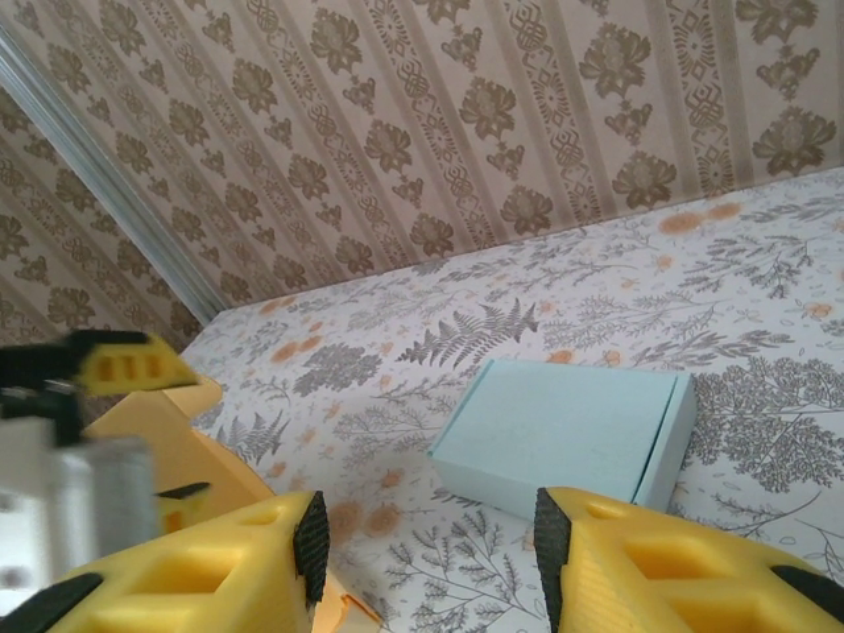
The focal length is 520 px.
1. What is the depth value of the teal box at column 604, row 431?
12 inches
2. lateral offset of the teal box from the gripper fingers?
4 inches to the right
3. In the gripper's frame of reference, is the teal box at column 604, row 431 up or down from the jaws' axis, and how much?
5 inches down
